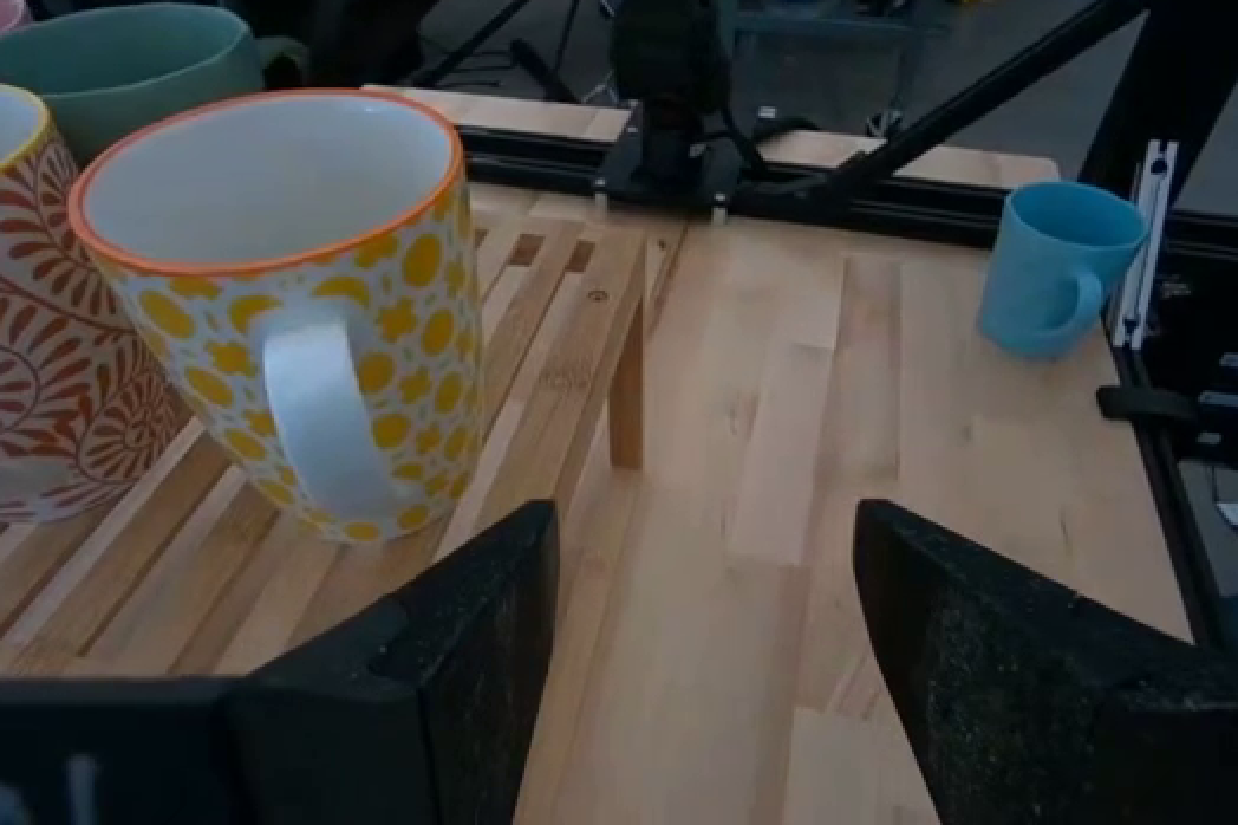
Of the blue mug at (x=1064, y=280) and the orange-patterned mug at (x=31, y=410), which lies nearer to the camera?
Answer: orange-patterned mug
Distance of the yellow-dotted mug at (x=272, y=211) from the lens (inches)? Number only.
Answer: 8.0
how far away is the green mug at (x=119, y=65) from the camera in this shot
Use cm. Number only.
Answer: 28.1
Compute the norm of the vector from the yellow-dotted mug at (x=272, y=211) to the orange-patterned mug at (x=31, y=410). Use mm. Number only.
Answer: 82
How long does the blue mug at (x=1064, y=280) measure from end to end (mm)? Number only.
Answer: 121
